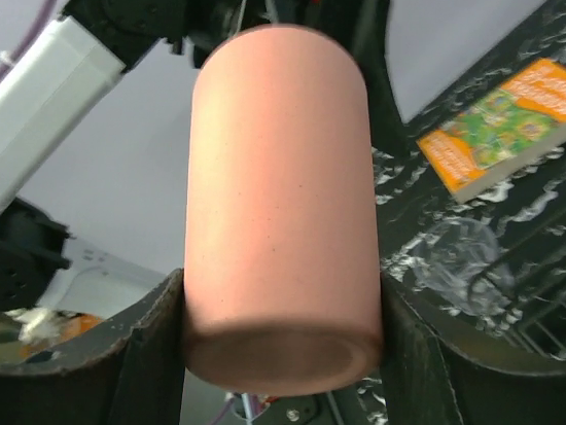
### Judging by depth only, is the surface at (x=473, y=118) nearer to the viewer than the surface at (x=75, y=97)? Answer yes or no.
no

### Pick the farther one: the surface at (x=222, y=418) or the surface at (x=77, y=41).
the surface at (x=222, y=418)

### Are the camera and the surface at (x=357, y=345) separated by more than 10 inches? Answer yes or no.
no

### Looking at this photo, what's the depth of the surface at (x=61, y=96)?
12 inches

